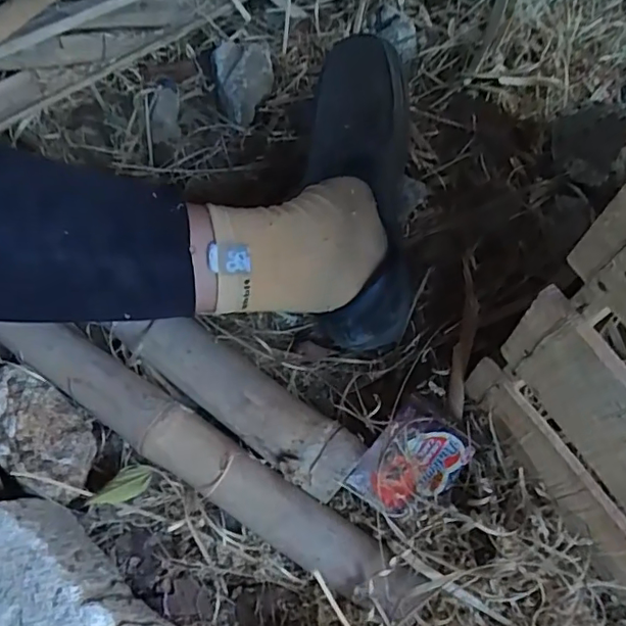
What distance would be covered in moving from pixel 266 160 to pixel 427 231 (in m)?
0.176

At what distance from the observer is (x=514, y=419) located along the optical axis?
0.407 metres

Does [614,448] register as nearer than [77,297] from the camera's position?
Yes

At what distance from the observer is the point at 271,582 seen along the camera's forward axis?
429 millimetres

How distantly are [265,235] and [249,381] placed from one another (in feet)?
0.377

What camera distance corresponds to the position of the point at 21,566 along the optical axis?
13.62 inches

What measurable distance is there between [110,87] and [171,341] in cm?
30.6

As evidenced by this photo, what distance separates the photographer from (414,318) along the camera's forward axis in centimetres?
51.5

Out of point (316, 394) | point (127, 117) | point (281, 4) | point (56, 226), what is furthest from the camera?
point (281, 4)

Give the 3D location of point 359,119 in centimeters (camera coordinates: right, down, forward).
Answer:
(3.9, -16.0, 48.3)

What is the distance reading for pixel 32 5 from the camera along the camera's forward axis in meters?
0.577

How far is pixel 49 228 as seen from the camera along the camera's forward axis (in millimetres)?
377

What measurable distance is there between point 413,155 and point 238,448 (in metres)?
0.337

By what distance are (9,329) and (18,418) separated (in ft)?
0.245

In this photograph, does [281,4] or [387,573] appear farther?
[281,4]

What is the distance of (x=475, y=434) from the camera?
45.1 centimetres

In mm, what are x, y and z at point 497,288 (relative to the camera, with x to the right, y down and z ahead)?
(160, -21, 499)

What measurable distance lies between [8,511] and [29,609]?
63mm

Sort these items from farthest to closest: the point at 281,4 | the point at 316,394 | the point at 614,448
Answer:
the point at 281,4, the point at 316,394, the point at 614,448

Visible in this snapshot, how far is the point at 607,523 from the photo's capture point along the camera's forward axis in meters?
0.370

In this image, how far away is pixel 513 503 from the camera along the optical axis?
428 millimetres

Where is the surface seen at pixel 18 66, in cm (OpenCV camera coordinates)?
(-28.4, -23.7, 56.1)

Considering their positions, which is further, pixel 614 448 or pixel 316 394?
pixel 316 394
